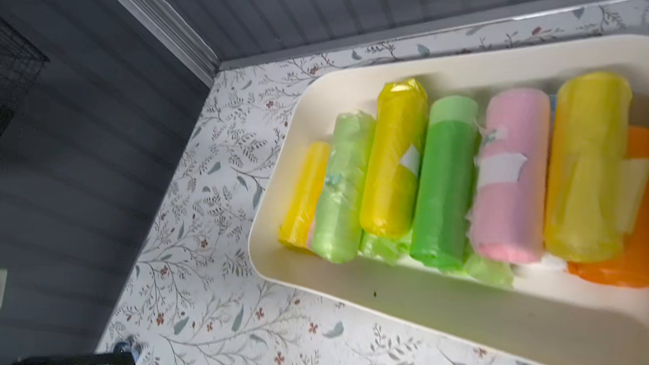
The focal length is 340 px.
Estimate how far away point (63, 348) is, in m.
0.60
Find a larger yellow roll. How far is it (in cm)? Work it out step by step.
Position in the image: (584, 236)
Edge pixels: (582, 262), (593, 72)
Size in the image = √((593 − 582)² + (262 − 72)²) = 190 px
True size ≈ 14.0 cm
Distance from the camera = focal length × true size / size in the image = 340 × 14.0 / 190 = 25.1 cm
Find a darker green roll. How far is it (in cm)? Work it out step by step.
Position in the image: (439, 211)
Edge pixels: (435, 268), (455, 95)
Size in the image = √((455 − 435)² + (268 − 95)²) = 174 px
True size ≈ 15.1 cm
Distance from the camera = focal length × true size / size in the image = 340 × 15.1 / 174 = 29.5 cm
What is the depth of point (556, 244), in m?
0.25
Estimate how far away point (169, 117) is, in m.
0.70
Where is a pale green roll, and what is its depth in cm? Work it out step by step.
Position in the image: (335, 242)
Edge pixels: (333, 261), (352, 112)
Size in the image = √((352 − 333)² + (261 − 112)²) = 150 px
True size ≈ 14.9 cm
Distance from the camera = focal length × true size / size in the image = 340 × 14.9 / 150 = 33.8 cm
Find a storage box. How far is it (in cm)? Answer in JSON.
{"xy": [604, 335], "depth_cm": 26.9}
